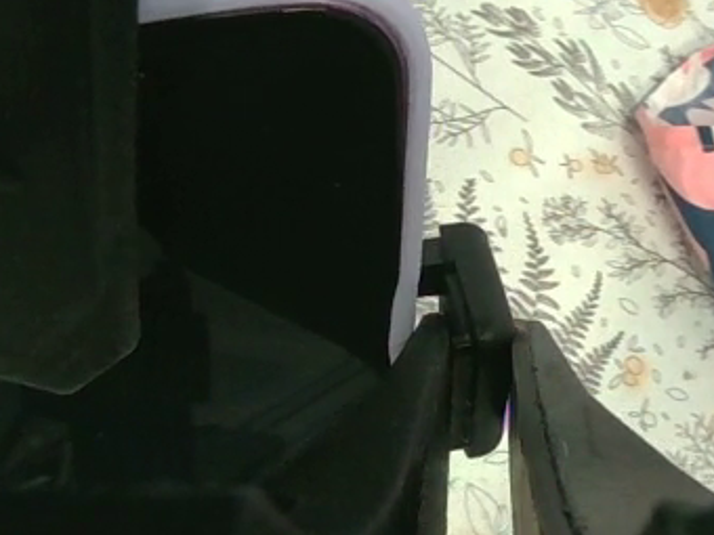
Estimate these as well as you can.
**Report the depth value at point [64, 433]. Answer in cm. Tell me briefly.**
Point [64, 433] appears at a camera distance of 13.3 cm.

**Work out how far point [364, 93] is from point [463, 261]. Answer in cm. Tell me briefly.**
The distance of point [364, 93] from point [463, 261] is about 4.3 cm.

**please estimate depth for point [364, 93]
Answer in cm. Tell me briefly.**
Along the camera's viewing axis, point [364, 93] is 10.2 cm out.

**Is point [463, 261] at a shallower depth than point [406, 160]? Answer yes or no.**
no

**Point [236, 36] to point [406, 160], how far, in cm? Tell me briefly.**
A string stretched from point [236, 36] to point [406, 160] would measure 2.7 cm.

